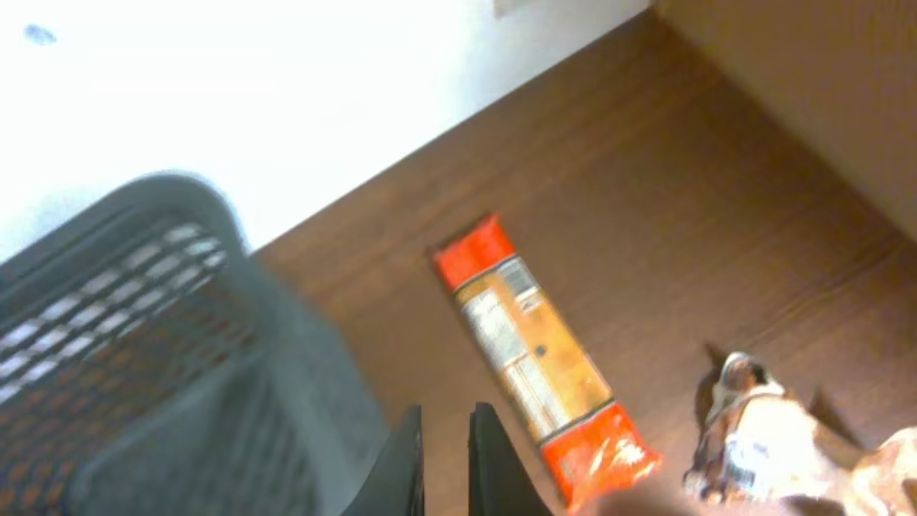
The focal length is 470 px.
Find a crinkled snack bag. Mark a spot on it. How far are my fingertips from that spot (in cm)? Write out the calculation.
Where the fingertips would meet: pixel (453, 427), depth ~ 9.5 cm
Crinkled snack bag: pixel (599, 459), depth ~ 43.5 cm
Forward = object depth - fingertip depth = 43.5 - 9.5 = 34.0 cm
Right of the fingertips ~ 13.7 cm
Down from the fingertips ~ 15.6 cm
Total distance = sqrt(forward**2 + right**2 + down**2) = sqrt(34.0**2 + 13.7**2 + 15.6**2) = 39.8 cm
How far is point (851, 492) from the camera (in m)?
0.370
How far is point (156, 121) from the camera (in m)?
0.400
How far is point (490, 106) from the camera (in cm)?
62.7
